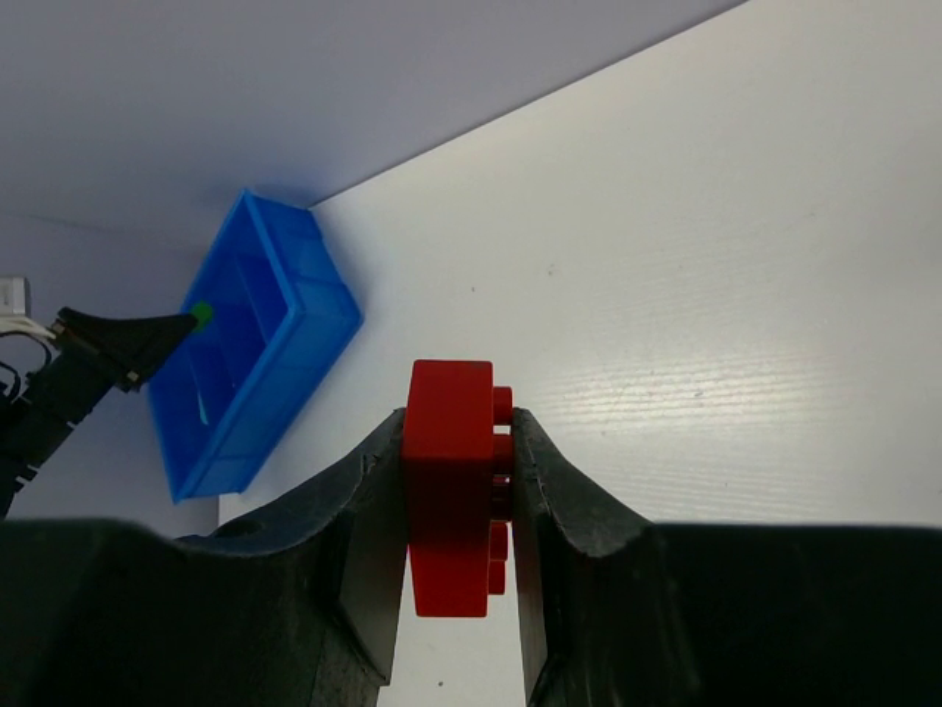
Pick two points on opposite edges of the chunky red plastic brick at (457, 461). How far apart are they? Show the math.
True size: about 6.7 cm
Endpoints: (457, 361), (457, 616)
Size in pixels = 616 - 361 = 255 px
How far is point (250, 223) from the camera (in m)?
0.663
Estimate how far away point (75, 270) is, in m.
0.742
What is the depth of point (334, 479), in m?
0.097
